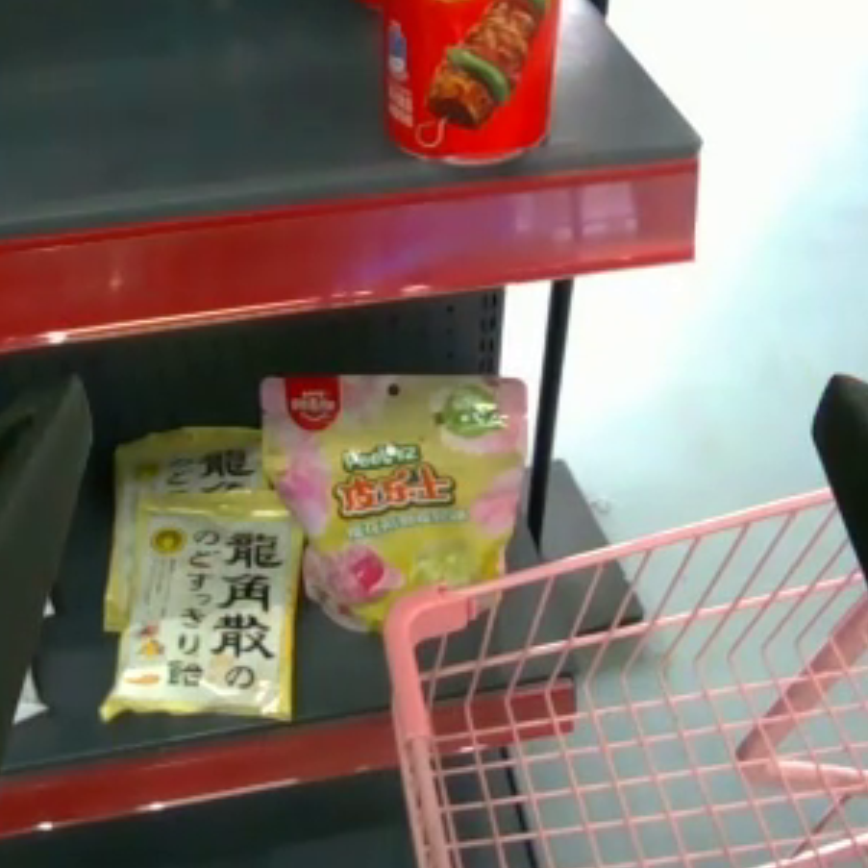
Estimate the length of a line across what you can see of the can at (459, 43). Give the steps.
Physical size ~ 6.0 cm
Opposite edges: (384, 43), (555, 43)
Size in the image = 555 - 384 = 171 px
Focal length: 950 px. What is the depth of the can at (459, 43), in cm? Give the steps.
Distance from the camera = focal length * physical size / size in the image = 950 * 6.0 / 171 = 33.3 cm
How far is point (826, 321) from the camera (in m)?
1.770
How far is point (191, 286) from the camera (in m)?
0.355
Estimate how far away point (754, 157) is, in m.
2.122
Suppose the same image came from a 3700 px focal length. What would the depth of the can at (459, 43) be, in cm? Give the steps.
Distance from the camera = focal length * physical size / size in the image = 3700 * 6.0 / 171 = 129.8 cm
